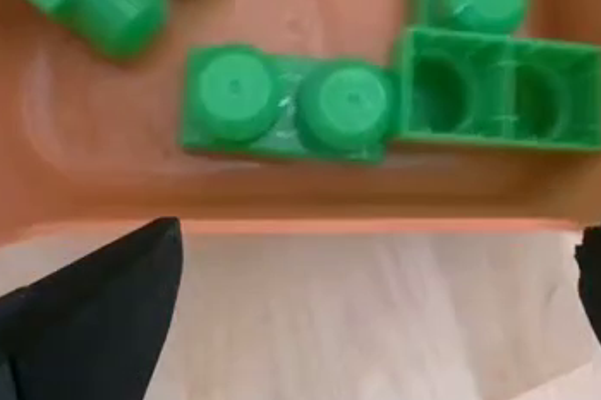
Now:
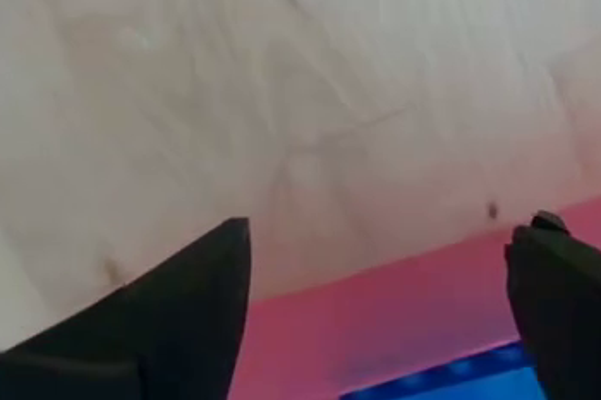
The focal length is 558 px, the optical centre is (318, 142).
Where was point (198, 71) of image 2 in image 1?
out of view
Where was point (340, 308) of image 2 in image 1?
out of view
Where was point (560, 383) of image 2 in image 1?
on the gripper
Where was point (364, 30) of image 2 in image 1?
out of view
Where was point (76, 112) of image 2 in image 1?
out of view
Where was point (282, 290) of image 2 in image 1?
out of view
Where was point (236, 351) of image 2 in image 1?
on the gripper
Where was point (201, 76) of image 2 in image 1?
out of view
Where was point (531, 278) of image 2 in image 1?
on the gripper
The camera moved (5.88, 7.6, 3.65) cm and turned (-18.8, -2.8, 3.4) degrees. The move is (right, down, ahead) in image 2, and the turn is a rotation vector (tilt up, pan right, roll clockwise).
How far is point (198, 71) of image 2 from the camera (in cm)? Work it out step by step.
Match in image 1: out of view, so can't triangulate
Estimated depth: about 17.3 cm
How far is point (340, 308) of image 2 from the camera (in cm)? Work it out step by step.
Match in image 1: out of view, so can't triangulate
Estimated depth: about 16.9 cm
